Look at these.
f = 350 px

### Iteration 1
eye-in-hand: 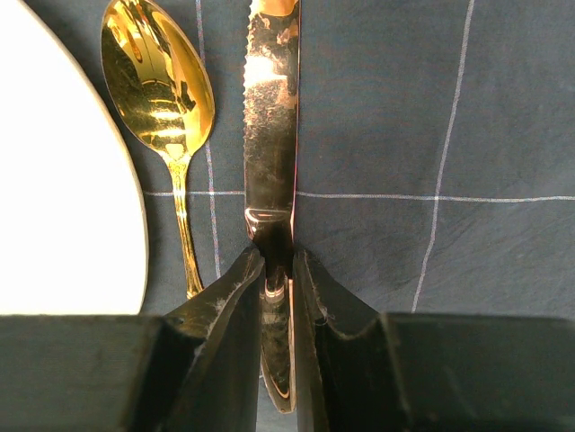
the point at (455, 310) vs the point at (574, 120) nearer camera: point at (574, 120)
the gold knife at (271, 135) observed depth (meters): 0.13
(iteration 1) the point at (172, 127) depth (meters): 0.12

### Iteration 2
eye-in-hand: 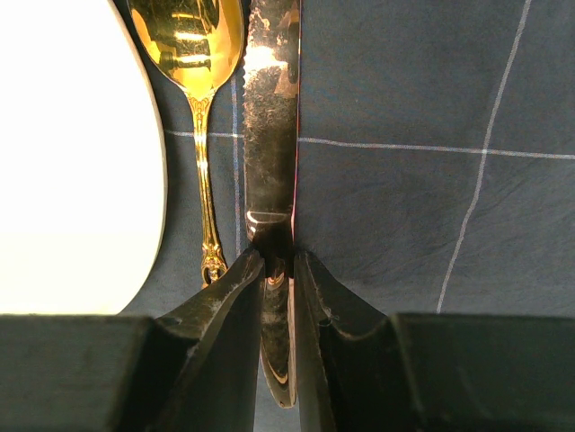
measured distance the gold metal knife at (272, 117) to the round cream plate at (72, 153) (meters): 0.08
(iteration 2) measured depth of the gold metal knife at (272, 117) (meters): 0.12
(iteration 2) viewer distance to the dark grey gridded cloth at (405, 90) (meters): 0.12

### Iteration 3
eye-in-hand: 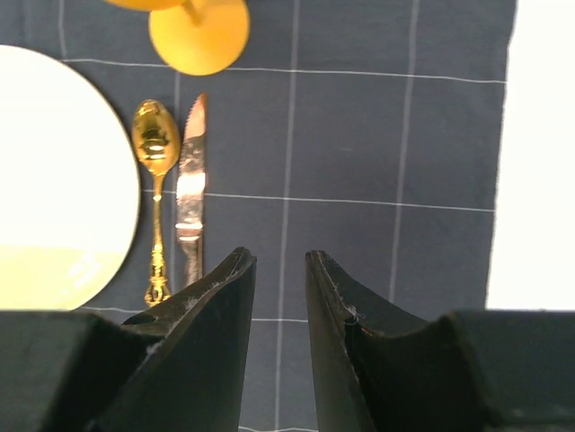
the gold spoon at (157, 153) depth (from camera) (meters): 0.26
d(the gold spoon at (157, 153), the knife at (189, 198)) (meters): 0.04
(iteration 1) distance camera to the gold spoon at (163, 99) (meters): 0.11
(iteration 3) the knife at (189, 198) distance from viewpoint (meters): 0.27
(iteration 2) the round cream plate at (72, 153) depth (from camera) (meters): 0.13
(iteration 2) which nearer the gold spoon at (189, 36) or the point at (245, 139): gold spoon at (189, 36)
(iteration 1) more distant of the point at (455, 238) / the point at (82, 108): point at (455, 238)
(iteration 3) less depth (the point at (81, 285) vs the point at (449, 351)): point at (449, 351)
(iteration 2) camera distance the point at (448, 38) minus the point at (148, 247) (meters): -0.04
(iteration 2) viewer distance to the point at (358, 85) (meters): 0.12
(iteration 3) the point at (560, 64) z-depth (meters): 0.26
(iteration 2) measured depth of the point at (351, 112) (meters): 0.12
